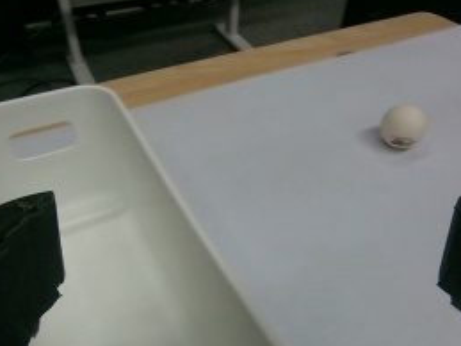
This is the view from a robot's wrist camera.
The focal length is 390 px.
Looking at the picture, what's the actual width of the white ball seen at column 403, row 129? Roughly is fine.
0.04 metres.
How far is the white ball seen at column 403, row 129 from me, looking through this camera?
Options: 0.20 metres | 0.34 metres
0.34 metres
